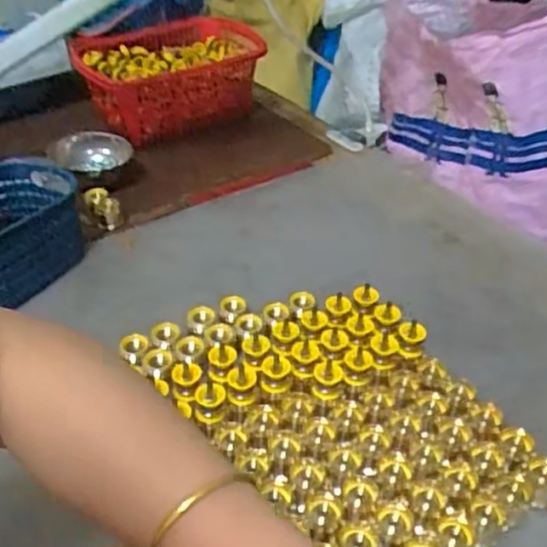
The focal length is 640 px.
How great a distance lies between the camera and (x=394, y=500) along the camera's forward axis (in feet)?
1.55

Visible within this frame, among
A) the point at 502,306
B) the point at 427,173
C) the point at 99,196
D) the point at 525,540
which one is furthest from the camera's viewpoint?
the point at 427,173

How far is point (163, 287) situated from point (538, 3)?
610 millimetres

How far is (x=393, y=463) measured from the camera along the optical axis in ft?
1.64

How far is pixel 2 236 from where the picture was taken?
652 millimetres

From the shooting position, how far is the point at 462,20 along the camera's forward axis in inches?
41.57

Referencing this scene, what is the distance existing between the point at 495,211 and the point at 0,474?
68.1cm

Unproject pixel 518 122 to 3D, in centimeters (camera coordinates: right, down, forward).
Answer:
(30.1, -18.5, 78.2)

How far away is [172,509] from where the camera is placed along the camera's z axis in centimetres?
27.6

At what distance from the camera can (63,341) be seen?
32.8 centimetres

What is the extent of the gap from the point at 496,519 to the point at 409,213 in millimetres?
432

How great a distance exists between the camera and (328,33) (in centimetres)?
132.2

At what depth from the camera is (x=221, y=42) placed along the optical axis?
3.233 ft

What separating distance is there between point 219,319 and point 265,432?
144 mm

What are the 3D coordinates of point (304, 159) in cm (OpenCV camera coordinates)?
(4.6, -17.2, 96.2)

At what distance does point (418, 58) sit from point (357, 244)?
0.31 metres

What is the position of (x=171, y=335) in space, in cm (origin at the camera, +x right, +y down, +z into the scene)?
(-9.8, 5.9, 61.0)

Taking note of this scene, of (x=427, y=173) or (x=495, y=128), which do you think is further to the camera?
(x=427, y=173)

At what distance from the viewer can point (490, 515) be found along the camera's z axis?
0.46 m

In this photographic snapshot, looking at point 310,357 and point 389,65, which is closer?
point 310,357

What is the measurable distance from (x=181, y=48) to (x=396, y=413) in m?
0.69

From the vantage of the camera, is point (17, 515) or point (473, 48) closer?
point (17, 515)

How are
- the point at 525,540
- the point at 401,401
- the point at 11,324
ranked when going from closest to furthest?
the point at 11,324 → the point at 525,540 → the point at 401,401
